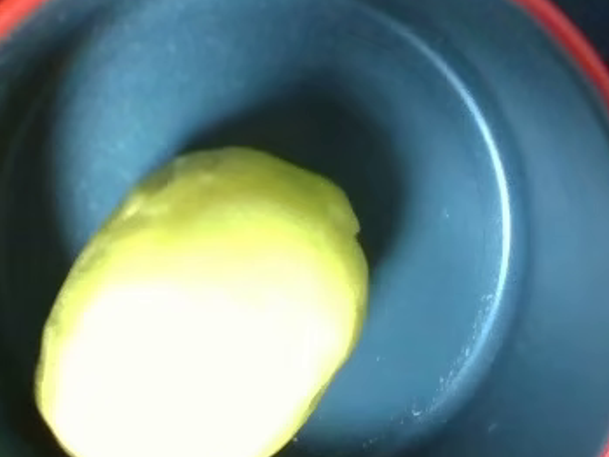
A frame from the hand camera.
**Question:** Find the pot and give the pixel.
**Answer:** (573, 389)

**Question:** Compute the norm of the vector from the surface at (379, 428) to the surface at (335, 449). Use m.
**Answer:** 0.012

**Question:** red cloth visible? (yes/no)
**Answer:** No.

